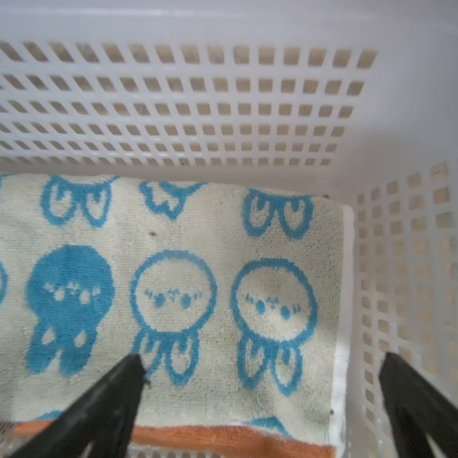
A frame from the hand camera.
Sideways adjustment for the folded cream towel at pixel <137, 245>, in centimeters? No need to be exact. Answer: Left 7 centimeters.
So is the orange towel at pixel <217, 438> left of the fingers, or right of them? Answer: Left.
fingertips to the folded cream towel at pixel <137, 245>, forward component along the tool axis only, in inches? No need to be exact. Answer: Approx. 3 inches.
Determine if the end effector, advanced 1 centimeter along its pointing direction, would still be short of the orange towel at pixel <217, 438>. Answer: Yep.
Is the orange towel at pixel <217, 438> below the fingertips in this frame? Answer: Yep.
